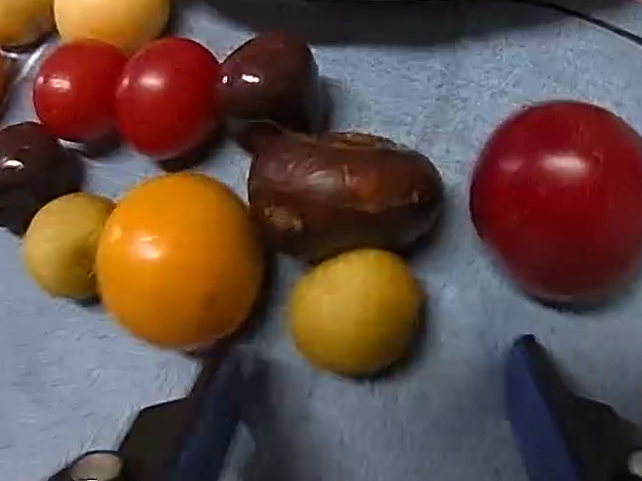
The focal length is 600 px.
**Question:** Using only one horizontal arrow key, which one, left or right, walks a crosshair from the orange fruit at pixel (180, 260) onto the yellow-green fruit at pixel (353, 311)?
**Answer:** right

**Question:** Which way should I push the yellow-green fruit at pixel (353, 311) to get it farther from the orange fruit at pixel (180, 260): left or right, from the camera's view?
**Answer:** right

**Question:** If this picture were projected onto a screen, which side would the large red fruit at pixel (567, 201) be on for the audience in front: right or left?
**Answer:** right

